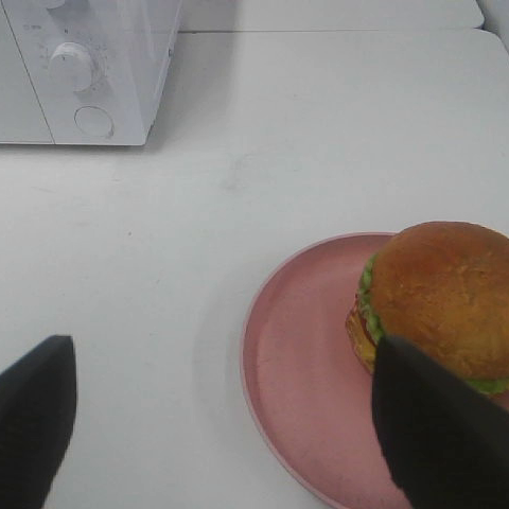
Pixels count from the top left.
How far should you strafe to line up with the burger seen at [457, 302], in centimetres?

For the burger seen at [457, 302]: 13.5 cm to the right.

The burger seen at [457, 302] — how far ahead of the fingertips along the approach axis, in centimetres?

16.4 cm in the pointing direction.

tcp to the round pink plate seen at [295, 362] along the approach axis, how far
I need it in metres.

Approximately 0.215 m.

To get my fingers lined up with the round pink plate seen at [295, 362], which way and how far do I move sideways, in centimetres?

Around 5.4 cm to the right.

